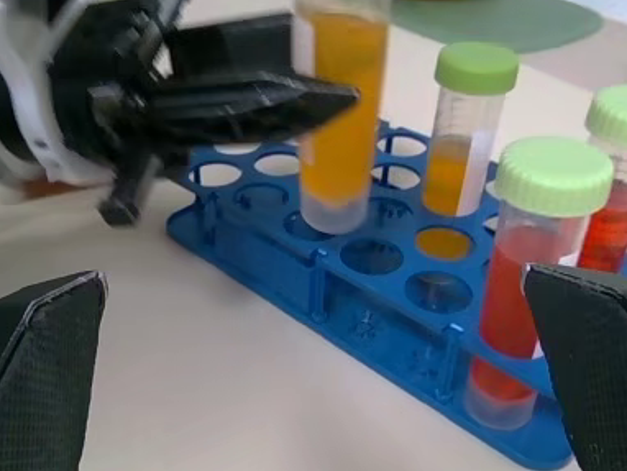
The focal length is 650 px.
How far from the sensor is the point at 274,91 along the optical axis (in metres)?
0.231

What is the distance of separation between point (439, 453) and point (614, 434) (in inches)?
8.06

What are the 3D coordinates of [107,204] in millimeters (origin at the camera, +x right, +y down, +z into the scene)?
(-74, -11, 230)

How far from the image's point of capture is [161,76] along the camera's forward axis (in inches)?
9.70

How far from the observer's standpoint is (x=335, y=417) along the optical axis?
0.285 meters

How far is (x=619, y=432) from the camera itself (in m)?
0.079

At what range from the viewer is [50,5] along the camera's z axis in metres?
0.222

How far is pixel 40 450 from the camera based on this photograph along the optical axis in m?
0.071

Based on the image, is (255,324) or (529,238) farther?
(255,324)

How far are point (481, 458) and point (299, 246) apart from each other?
0.408ft

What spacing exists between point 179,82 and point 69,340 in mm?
170

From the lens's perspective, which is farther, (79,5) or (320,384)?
(320,384)

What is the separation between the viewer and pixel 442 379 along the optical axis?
0.283 metres

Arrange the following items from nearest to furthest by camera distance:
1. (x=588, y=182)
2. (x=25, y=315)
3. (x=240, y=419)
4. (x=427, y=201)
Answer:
(x=25, y=315)
(x=588, y=182)
(x=240, y=419)
(x=427, y=201)

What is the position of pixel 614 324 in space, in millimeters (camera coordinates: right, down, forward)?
(36, 11, 81)

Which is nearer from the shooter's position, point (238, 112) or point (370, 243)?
point (238, 112)

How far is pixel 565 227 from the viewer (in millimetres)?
235

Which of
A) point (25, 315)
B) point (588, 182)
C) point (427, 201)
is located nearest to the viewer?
point (25, 315)

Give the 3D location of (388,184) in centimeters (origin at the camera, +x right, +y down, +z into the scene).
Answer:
(4.3, -3.0, 38.8)

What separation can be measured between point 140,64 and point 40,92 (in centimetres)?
3.8

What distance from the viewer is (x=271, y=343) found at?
1.054 ft

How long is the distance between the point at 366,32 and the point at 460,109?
3.51 inches
